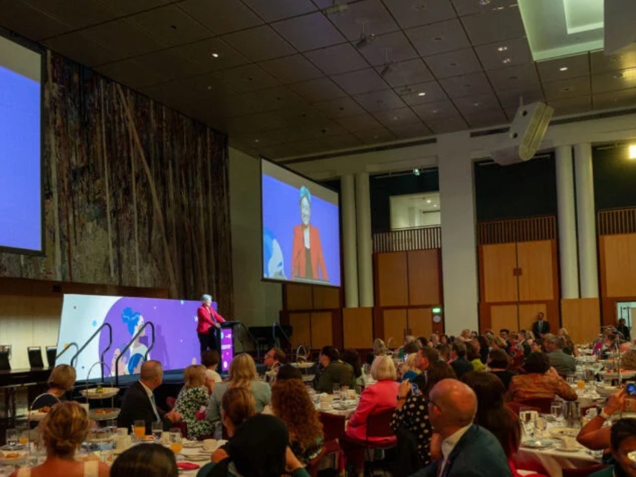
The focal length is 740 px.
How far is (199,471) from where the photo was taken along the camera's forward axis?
318 cm

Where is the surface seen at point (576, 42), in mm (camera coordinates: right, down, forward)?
(4528, -3462, 13532)

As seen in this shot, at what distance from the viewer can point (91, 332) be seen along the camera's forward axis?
37.1ft

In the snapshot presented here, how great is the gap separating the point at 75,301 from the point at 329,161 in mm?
10621

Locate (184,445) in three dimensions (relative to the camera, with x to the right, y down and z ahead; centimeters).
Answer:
(-85, 132, 465)

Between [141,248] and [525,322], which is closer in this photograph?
[141,248]

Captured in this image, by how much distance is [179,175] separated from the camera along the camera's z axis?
569 inches

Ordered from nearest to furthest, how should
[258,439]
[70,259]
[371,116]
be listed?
[258,439] < [70,259] < [371,116]

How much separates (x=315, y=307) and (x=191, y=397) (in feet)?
48.2

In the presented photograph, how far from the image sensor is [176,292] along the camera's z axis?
1399 centimetres

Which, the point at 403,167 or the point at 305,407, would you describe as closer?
the point at 305,407

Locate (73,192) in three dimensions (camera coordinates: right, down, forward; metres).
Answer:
(-3.86, -0.73, 11.40)

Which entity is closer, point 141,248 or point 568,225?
point 141,248

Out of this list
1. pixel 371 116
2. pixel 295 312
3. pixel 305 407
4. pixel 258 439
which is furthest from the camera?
pixel 295 312

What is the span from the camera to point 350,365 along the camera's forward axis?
329 inches

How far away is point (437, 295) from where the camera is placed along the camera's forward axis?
63.4 ft

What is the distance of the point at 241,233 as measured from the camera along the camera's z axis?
18713 millimetres

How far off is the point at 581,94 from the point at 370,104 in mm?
4475

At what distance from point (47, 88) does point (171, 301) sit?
14.5 ft

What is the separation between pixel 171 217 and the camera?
14040mm

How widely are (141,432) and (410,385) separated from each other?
207 cm

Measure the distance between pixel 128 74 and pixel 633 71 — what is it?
9641 mm

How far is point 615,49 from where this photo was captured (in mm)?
11887
